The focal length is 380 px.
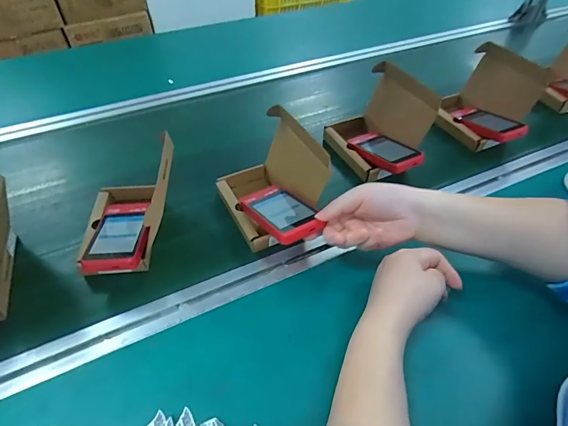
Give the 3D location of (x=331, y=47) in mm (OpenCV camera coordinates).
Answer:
(174, -614, 1388)

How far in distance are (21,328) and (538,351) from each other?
58.3 centimetres

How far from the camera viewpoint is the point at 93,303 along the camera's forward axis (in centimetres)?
44.9

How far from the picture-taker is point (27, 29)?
5.883 feet

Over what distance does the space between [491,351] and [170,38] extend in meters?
1.08

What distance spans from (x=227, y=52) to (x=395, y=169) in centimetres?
85.5

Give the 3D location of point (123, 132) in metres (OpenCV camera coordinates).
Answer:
(-0.292, -0.146, 0.680)

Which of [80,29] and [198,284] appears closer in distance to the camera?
[198,284]

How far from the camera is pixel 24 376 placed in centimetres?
38.7

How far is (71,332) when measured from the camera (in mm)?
423

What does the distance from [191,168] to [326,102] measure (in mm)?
301

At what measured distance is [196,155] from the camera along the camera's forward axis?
674mm

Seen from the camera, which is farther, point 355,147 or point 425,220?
point 355,147

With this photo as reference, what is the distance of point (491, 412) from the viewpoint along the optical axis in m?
0.39

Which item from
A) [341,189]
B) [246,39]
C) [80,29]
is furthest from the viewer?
[80,29]

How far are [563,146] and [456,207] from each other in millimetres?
432

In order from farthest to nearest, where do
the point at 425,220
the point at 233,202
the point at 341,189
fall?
the point at 341,189, the point at 233,202, the point at 425,220

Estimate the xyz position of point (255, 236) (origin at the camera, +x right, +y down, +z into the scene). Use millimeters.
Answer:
(-37, 30, 480)

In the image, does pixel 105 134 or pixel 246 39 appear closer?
pixel 105 134

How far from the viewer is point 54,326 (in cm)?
42.8

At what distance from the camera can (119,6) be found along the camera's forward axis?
2.04 metres

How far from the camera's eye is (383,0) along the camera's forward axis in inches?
46.70

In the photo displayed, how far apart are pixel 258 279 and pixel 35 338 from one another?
255 mm
